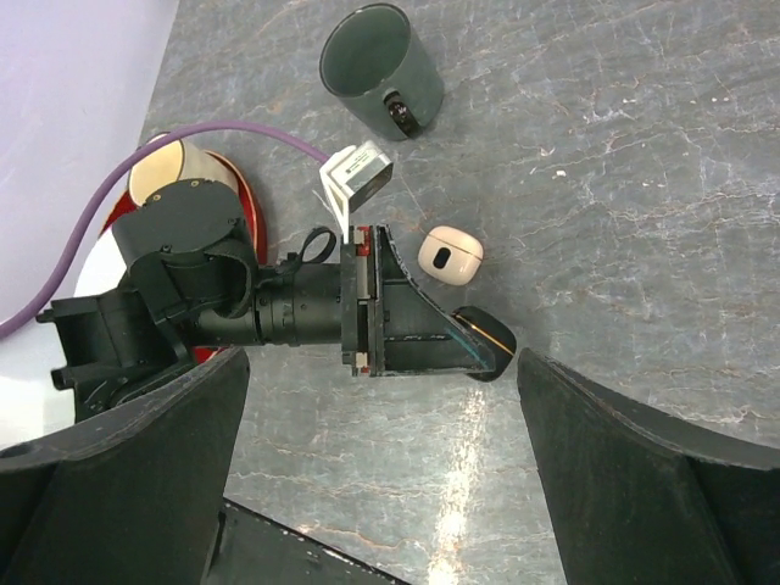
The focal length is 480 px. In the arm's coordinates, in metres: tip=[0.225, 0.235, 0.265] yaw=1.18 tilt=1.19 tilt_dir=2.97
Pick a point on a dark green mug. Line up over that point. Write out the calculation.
Dark green mug: at (378, 67)
Spot straight below the gripper: (539, 397)
Offset right in the image ≈ -0.114 m
Offset up in the image ≈ 0.314 m
Image right, in the arm's axes = (cos(yaw), sin(yaw)) = (cos(1.18), sin(1.18)) = (0.381, 0.925)
Image up, in the arm's axes = (-sin(yaw), cos(yaw)) = (-0.925, 0.381)
Move = offset right · image right + offset up · image up = -0.114 · (0.381, 0.925) + 0.314 · (-0.925, 0.381) = (-0.334, 0.014) m
Target = tip + move = (0.225, 0.235) + (-0.334, 0.014) = (-0.109, 0.249) m
Distance to move = √((-0.334)² + 0.014²) = 0.334 m
Lined up before the move (within 0.02 m)? 0.334 ≥ 0.02, so no
